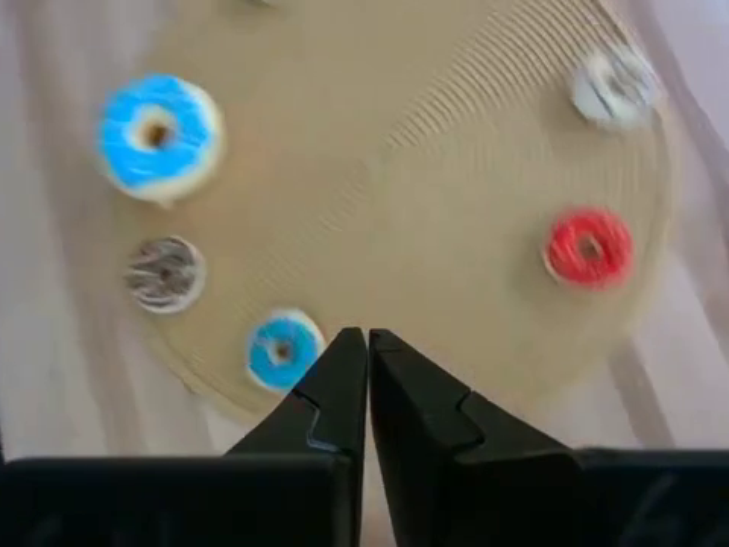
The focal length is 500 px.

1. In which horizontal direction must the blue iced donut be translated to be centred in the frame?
Right.
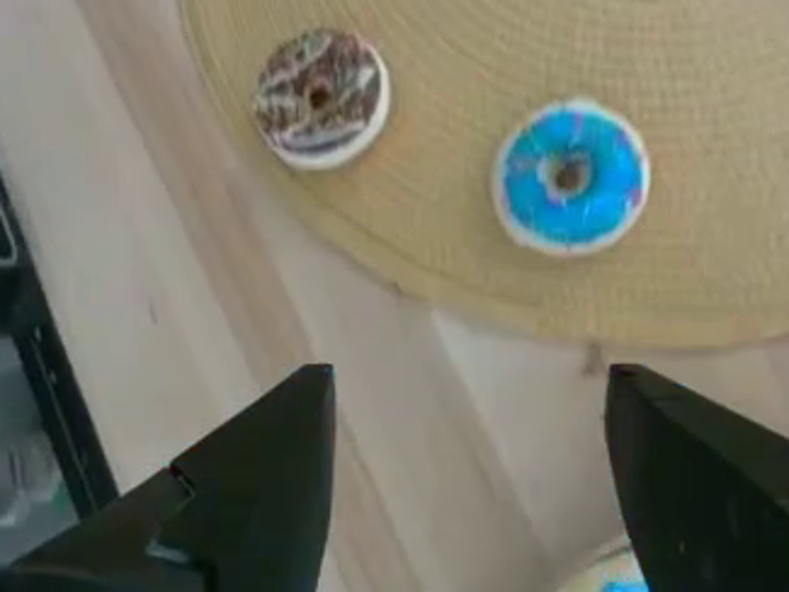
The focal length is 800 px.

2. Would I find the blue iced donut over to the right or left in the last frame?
Right.
